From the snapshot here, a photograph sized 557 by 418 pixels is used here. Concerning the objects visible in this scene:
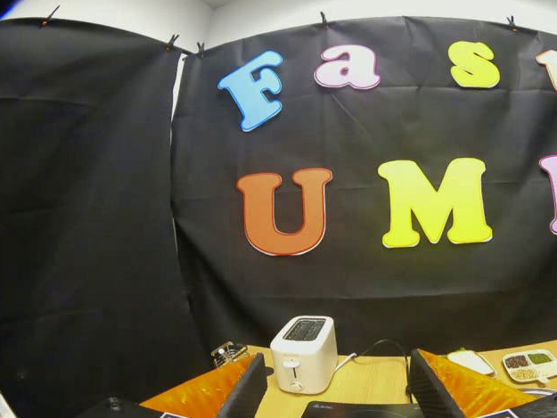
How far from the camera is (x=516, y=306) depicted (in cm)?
58.7

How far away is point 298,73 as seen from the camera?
2.949 ft

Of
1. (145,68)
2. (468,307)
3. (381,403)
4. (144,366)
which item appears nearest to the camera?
(381,403)

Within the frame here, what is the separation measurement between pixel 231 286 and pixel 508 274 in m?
0.891

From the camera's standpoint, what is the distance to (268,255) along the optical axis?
0.882m

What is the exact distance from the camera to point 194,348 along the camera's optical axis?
90.9 centimetres

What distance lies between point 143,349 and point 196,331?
22.8 cm

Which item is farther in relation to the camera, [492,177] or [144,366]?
[144,366]

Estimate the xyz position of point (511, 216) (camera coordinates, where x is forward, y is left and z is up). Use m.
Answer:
(0.625, -0.671, -0.007)

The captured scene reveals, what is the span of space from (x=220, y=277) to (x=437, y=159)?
817 mm

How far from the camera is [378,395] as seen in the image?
48.4 cm

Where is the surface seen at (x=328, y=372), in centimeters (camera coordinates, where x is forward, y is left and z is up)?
(56.8, -9.9, -44.0)

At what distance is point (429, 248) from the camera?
717 mm

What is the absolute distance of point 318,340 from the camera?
0.553 m

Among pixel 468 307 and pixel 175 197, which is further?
pixel 175 197

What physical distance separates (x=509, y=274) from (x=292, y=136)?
32.85 inches

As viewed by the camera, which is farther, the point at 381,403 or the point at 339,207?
the point at 339,207

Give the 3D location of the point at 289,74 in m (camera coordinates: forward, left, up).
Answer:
(0.910, -0.011, 0.542)

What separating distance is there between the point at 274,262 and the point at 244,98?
65.5 centimetres

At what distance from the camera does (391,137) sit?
2.564 ft

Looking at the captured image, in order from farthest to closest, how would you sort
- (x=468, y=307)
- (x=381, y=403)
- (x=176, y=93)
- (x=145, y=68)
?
(x=176, y=93) > (x=145, y=68) > (x=468, y=307) > (x=381, y=403)

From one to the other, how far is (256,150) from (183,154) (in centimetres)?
30.8

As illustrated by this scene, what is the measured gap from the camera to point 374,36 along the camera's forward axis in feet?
2.695
